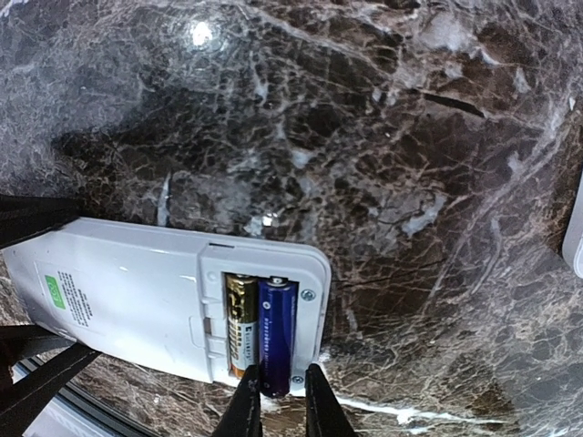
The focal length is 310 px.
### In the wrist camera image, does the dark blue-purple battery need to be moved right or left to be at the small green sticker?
left

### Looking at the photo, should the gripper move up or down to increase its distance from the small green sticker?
down

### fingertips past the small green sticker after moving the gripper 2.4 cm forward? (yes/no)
yes

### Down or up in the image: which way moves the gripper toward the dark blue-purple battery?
up

